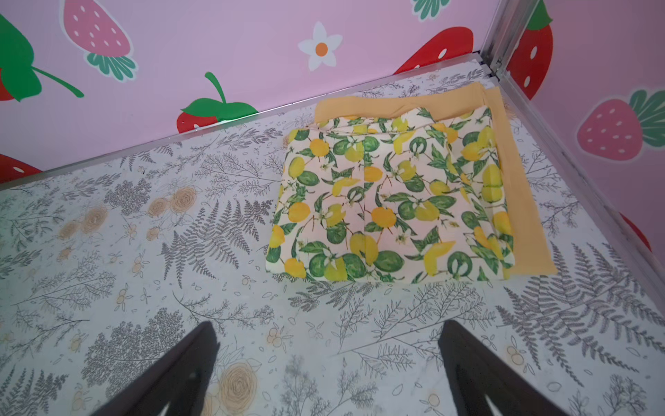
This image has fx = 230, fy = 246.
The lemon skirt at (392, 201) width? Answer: About 0.227 meters across.
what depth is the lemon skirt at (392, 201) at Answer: The depth is 0.235 meters.
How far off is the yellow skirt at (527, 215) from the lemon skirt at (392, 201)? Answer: 0.144 meters or so.
